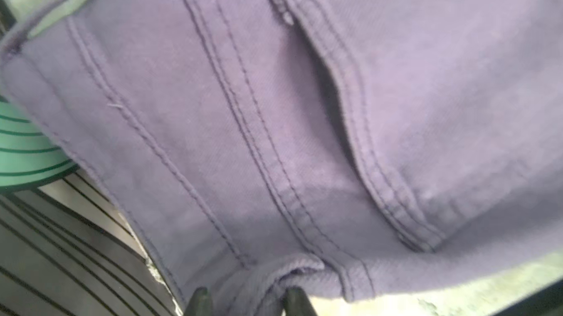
Input: Which side of the image centre is crowded by the back pocket at (452, 4), left or right?
Output: Right.
Input: If this photo were flipped vertically, would the back pocket at (452, 4) appear on the right or left side of the gripper?
Output: Right.
